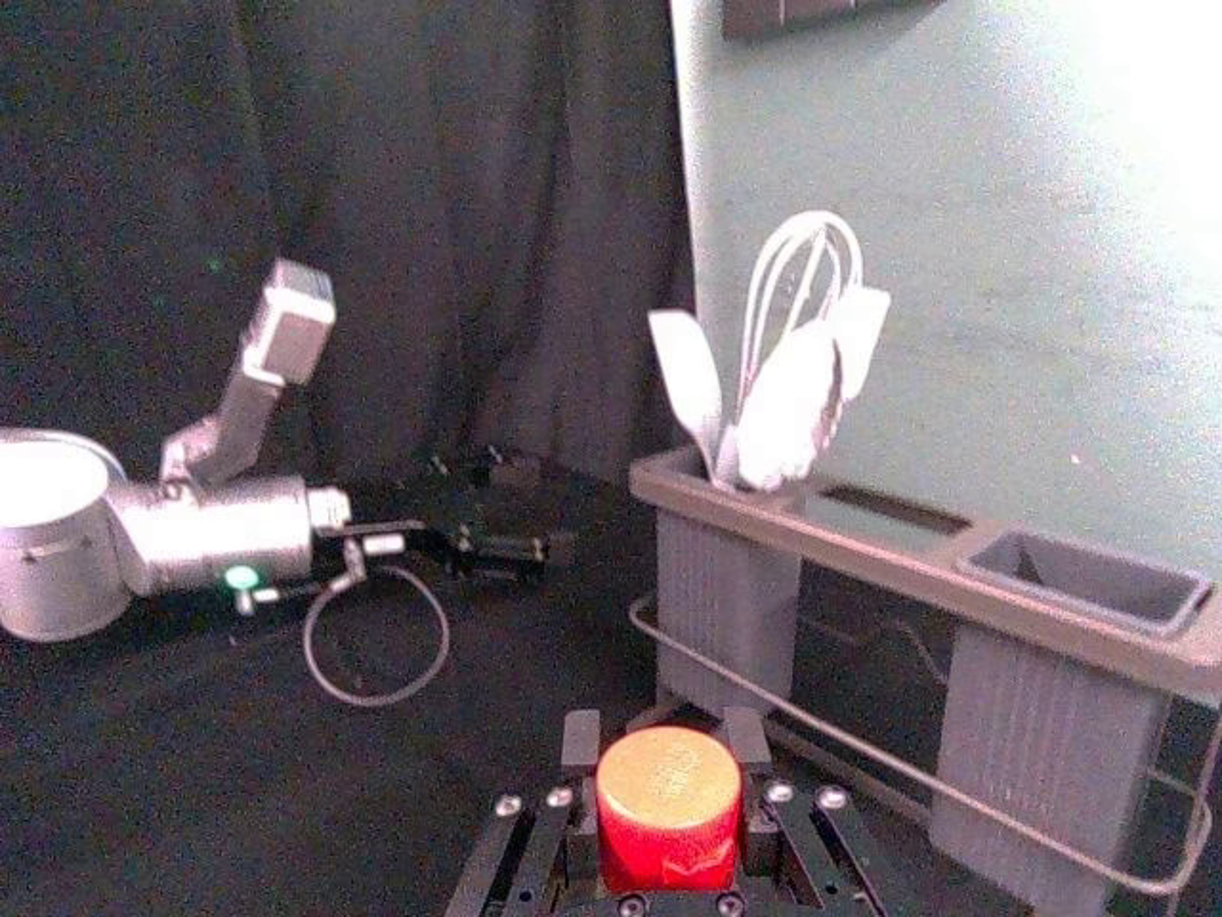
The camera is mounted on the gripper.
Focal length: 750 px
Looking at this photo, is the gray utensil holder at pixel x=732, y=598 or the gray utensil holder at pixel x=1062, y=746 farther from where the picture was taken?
gray utensil holder at pixel x=732, y=598
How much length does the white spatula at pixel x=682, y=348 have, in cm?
8.4
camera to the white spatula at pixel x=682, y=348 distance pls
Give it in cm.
36.9
